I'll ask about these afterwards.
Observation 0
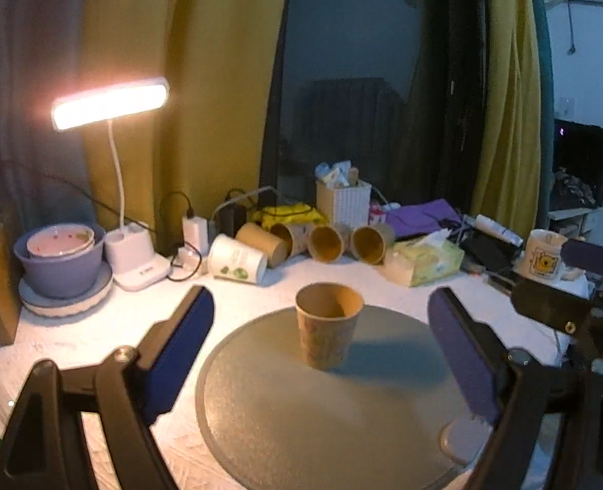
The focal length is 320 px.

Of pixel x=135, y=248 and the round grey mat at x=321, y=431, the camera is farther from pixel x=135, y=248.
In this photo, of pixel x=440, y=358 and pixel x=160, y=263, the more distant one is pixel x=160, y=263.
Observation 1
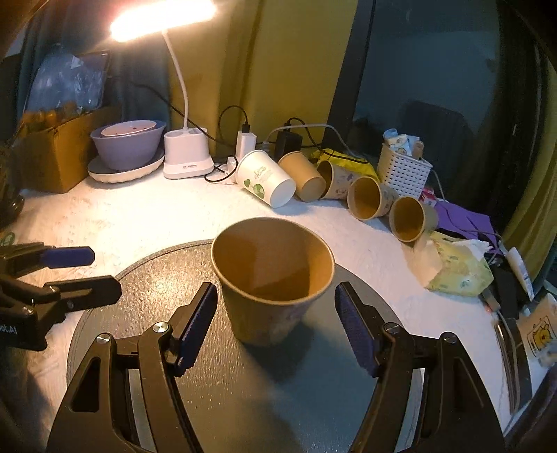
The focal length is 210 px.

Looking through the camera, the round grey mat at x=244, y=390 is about 12.1 cm away.
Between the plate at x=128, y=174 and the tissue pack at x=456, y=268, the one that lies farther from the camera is the plate.
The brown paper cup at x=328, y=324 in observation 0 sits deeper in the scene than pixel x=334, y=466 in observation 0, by 7.8 cm.
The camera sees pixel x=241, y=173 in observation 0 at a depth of 61.1 cm.
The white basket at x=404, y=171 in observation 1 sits 36.7 cm from the camera.
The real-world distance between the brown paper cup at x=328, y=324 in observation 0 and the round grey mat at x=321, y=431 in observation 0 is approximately 10.9 cm.
